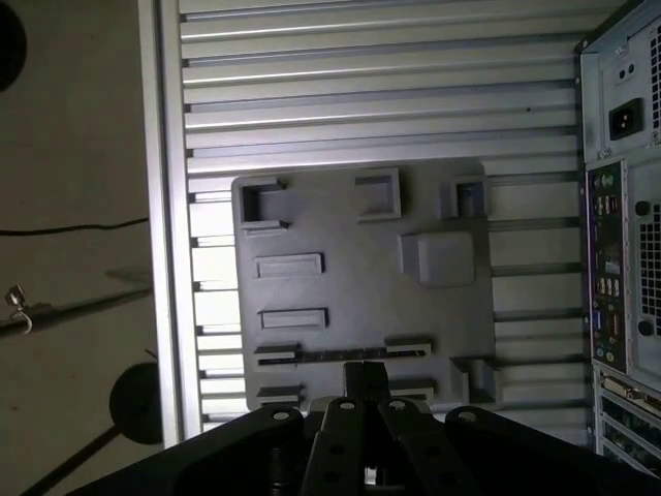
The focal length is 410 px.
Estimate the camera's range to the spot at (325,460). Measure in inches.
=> 3.4 in
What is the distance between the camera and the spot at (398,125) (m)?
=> 0.352 m
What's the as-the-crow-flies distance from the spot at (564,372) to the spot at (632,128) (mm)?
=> 204 mm
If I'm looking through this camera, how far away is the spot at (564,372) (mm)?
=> 352 mm
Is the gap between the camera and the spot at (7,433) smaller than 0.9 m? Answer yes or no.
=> no
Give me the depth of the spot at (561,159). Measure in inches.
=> 13.7 in
